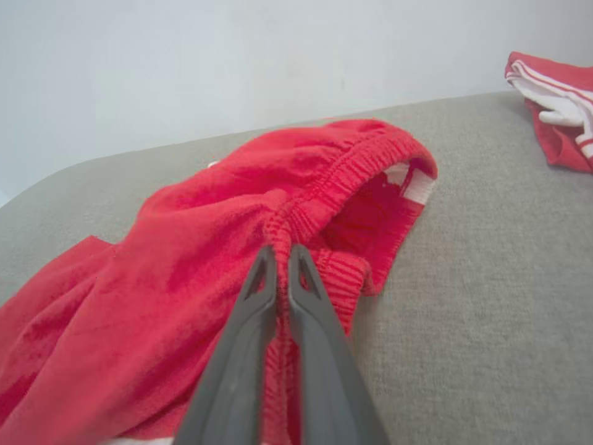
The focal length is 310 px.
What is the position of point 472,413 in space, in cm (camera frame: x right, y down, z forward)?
(7.0, 7.5, 11.2)

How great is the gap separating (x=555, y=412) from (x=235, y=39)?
610 millimetres

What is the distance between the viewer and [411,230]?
19.2 cm

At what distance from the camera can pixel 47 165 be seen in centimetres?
82.3

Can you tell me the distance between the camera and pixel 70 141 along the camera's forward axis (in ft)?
2.468

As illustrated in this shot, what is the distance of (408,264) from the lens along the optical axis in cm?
17.2

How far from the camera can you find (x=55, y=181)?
497 millimetres

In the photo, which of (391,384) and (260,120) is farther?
(260,120)

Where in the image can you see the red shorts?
[176, 278]

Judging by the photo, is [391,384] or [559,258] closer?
[391,384]

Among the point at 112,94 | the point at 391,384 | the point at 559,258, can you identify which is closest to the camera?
the point at 391,384

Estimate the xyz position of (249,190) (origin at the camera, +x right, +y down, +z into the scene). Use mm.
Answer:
(-23, -16, 151)

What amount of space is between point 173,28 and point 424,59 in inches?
16.92

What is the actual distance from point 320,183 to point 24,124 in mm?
967

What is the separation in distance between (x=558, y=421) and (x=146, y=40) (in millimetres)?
723

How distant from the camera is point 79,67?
63.3 cm

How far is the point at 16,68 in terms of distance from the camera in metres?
0.667

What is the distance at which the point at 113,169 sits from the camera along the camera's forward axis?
17.73 inches
